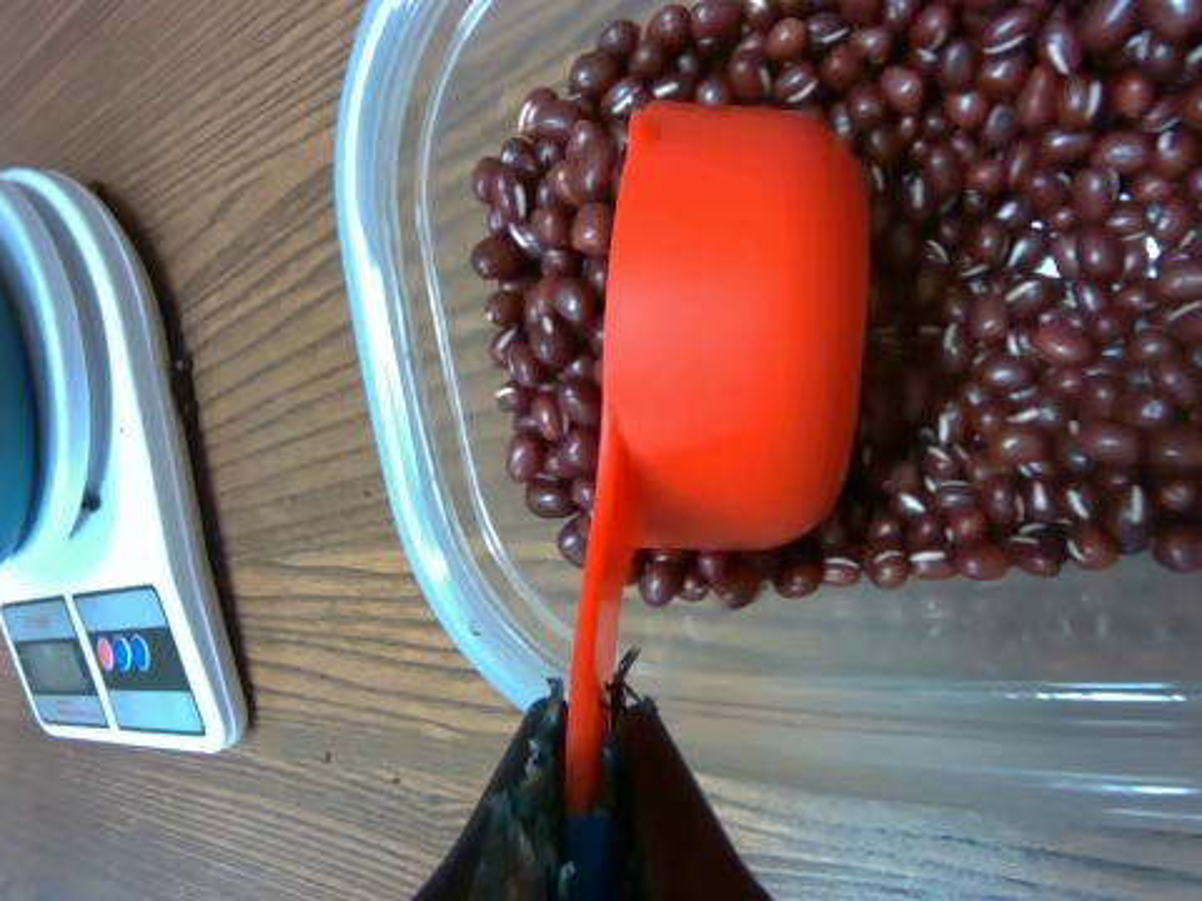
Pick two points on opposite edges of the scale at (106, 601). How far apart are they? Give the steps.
Physical size ≈ 21.4 cm
Edges: (14, 172), (138, 744)
Size in the image = √((138 − 14)² + (744 − 172)²) = 585 px
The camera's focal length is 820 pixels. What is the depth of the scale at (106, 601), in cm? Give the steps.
Depth = focal length × physical size ÷ size in the image = 820 × 21.4 ÷ 585 = 30.0 cm
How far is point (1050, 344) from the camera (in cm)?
10.9
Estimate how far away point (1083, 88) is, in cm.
10.5
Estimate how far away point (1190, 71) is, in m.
0.10
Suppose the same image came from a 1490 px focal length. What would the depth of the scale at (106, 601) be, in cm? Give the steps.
Depth = focal length × physical size ÷ size in the image = 1490 × 21.4 ÷ 585 = 54.5 cm
